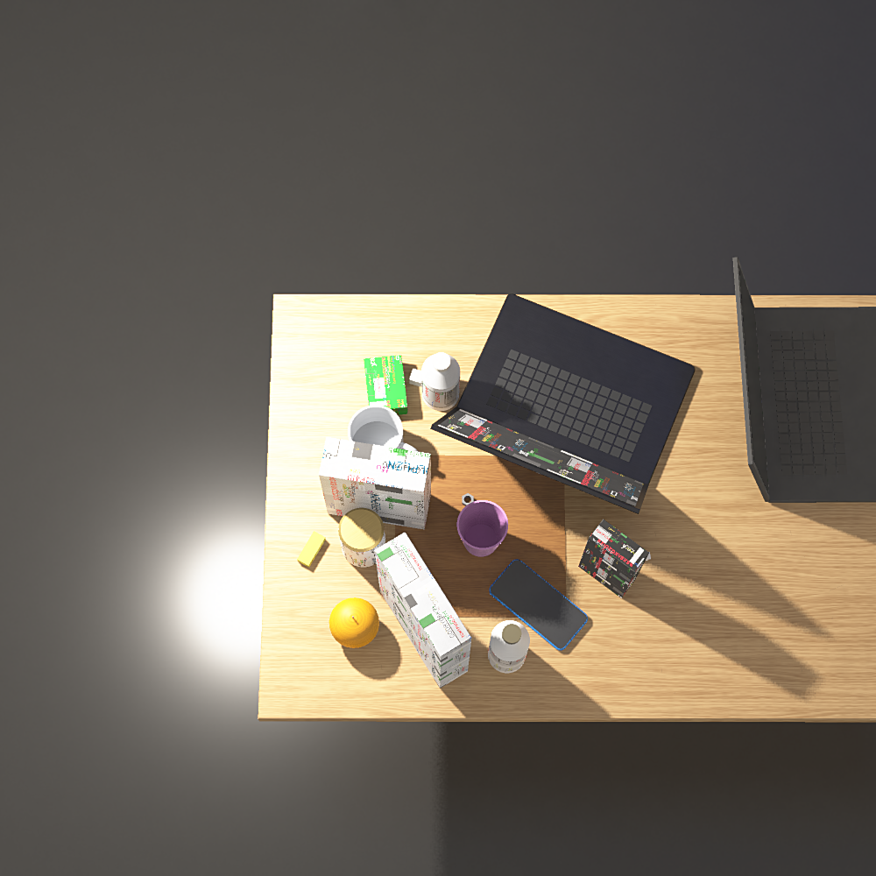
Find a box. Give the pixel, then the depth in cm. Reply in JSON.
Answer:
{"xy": [423, 610], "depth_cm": 232.6}

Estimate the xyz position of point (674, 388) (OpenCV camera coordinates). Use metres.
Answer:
(0.408, -0.086, 2.722)

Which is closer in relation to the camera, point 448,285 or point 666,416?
point 666,416

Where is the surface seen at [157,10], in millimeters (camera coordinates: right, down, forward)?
(-693, -1054, 3890)

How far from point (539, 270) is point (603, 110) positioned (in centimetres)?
45.2

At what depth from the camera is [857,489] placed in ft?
8.745

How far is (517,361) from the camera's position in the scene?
8.981 ft

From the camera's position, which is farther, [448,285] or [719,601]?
[448,285]

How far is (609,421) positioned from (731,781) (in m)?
1.006

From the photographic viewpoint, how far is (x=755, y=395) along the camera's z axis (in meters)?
2.611

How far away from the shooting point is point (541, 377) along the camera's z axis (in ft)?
8.947

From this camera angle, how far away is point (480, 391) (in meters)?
2.720

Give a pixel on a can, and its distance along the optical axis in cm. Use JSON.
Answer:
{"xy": [361, 536], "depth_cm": 253.4}

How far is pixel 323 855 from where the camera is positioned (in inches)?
127.73

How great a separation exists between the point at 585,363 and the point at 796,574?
50.5 centimetres

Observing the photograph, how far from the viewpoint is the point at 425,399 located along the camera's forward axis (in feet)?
8.884

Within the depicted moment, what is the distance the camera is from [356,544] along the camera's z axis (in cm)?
253.0

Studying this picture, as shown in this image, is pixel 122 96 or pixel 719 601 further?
pixel 122 96

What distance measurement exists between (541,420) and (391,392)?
263 mm
